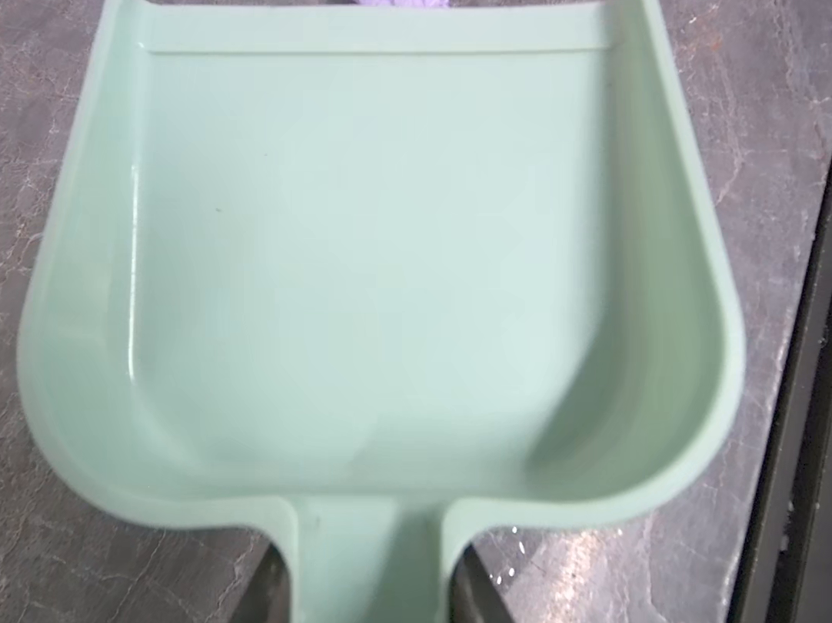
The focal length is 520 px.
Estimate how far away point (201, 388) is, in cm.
12.3
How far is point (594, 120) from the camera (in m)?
0.134
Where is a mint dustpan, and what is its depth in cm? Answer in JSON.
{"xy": [380, 332], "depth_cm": 12.5}
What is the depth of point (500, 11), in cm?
14.3
